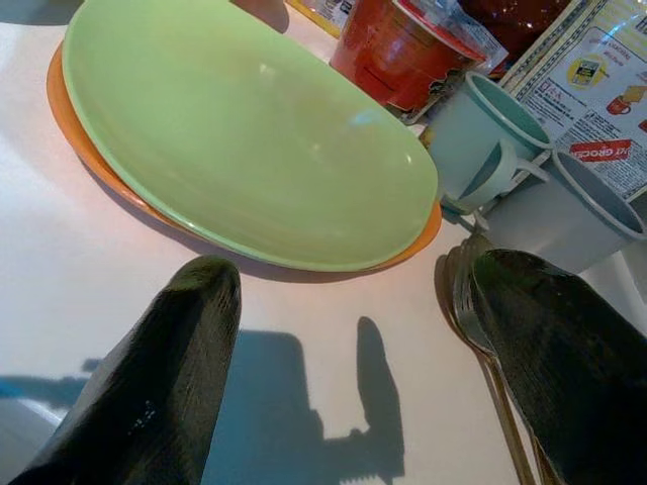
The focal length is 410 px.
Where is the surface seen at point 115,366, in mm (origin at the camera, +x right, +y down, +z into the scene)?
(-31, 20, 62)

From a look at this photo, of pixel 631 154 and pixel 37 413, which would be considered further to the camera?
pixel 631 154

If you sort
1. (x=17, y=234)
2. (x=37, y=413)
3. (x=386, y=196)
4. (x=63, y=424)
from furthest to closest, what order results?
(x=386, y=196)
(x=17, y=234)
(x=37, y=413)
(x=63, y=424)

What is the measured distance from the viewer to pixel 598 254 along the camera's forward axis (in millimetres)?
267

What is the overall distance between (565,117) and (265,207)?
283 mm

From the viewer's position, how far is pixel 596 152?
0.339 meters

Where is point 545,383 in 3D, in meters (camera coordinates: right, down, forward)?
(0.042, 0.027, 0.073)

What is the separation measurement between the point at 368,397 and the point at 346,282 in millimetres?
59

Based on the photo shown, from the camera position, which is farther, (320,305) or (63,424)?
(320,305)

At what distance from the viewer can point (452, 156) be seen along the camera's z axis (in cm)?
30.7

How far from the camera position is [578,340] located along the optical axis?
65mm

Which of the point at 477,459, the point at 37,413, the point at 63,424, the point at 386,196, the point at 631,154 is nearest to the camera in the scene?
the point at 63,424

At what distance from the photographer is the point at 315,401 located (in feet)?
0.529

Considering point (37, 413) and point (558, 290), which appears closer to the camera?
point (558, 290)

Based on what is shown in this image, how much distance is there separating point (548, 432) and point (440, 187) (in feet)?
0.856

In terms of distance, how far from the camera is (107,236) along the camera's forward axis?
0.521 feet

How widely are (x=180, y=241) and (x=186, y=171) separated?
0.126 feet

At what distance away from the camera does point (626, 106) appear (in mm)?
316

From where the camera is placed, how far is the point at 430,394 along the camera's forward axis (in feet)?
0.637

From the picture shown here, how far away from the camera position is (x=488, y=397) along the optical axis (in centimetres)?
21.3

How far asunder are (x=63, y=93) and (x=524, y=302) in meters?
0.183

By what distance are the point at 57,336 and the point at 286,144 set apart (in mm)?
161

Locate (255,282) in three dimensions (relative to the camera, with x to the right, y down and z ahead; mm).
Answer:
(-27, 20, 181)
